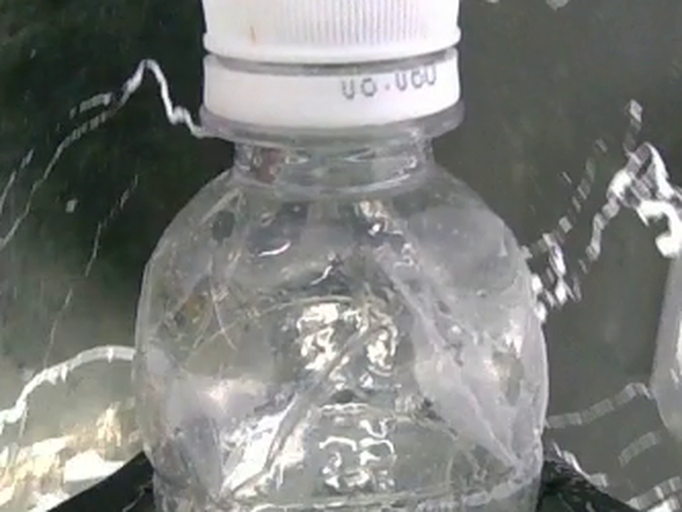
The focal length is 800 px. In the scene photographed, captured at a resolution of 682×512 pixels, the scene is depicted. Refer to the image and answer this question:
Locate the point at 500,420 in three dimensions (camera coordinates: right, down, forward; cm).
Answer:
(2.0, 2.1, 9.9)

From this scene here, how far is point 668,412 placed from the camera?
0.242m

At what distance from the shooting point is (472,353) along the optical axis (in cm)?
9.5

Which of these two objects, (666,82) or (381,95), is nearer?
(381,95)

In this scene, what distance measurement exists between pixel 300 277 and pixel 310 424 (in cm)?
1.7

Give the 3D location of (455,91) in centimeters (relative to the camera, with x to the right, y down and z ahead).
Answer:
(1.4, -2.0, 10.0)

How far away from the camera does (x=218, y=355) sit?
0.303 ft

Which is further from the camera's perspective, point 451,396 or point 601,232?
point 601,232

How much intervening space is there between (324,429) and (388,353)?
0.45 inches

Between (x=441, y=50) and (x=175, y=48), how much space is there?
6.9cm

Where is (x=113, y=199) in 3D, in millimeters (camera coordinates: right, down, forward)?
(-43, -10, 154)

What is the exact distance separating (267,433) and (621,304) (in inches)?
6.01

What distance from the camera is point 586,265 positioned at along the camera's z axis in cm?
20.7

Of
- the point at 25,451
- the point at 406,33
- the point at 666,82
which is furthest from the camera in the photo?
the point at 666,82

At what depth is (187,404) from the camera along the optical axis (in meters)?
0.094

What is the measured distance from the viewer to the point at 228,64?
0.307ft

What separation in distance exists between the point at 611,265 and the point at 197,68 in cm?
12.0

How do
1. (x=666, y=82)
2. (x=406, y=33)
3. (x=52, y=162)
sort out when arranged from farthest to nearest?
(x=666, y=82) > (x=52, y=162) > (x=406, y=33)

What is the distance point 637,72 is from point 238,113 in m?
0.125

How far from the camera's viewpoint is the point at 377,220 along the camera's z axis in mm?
94

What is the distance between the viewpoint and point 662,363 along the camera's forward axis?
23.2 cm

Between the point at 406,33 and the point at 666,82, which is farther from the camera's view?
the point at 666,82

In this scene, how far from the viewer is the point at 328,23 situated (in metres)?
0.088
